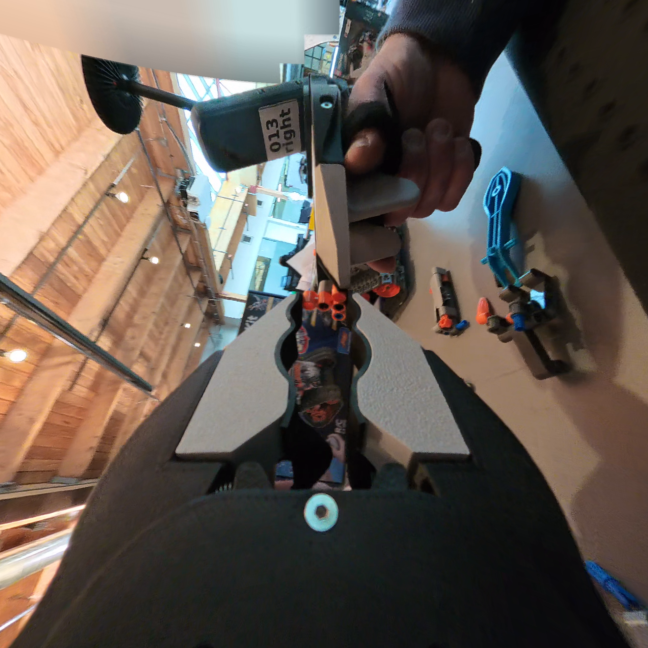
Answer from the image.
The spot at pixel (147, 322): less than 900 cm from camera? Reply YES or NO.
YES

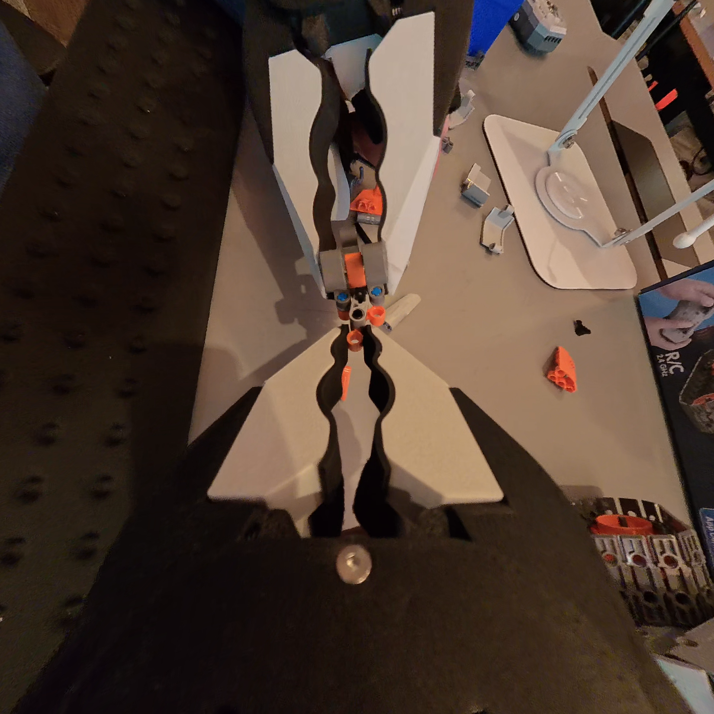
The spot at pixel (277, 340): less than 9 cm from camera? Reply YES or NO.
NO

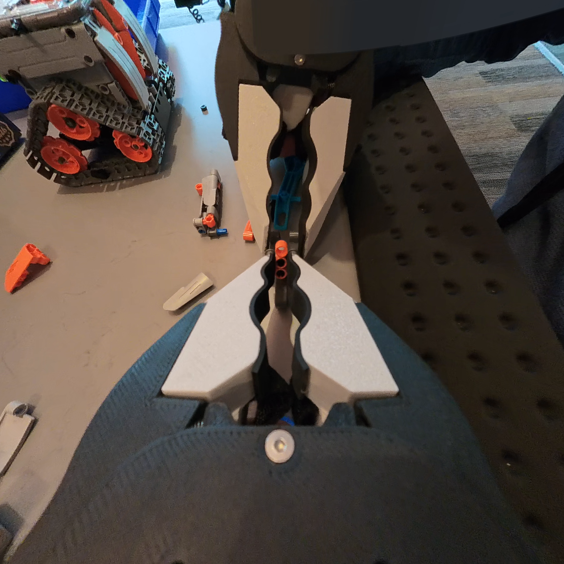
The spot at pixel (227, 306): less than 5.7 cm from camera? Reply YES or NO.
NO

